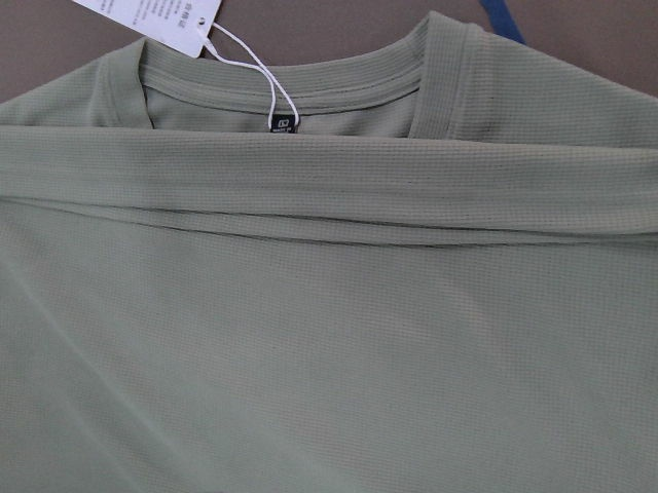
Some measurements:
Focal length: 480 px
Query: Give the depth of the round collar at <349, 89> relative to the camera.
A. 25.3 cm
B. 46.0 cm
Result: A.
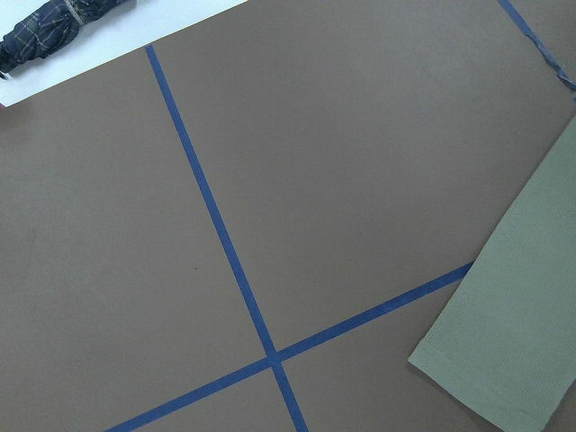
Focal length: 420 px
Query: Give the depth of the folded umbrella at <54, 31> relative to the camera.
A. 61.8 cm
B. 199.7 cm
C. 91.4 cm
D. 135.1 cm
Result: A.
